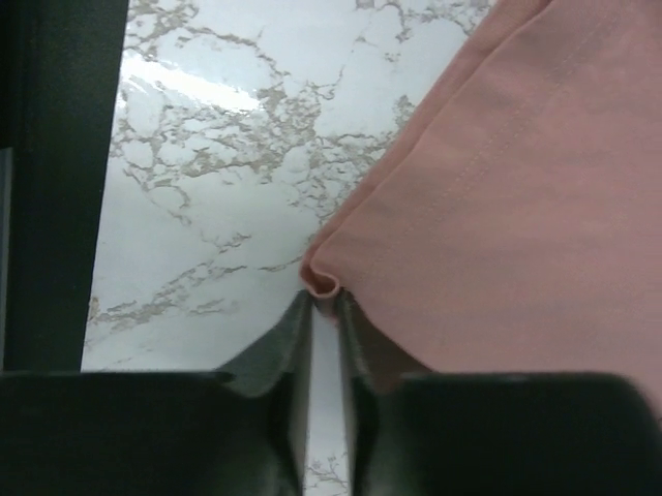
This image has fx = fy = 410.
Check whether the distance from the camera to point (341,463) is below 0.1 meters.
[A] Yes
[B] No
B
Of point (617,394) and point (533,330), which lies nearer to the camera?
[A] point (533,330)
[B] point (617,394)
B
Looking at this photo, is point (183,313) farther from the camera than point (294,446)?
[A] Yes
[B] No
A
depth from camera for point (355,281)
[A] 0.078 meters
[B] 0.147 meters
B
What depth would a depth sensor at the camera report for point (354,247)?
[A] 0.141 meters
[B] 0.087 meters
A
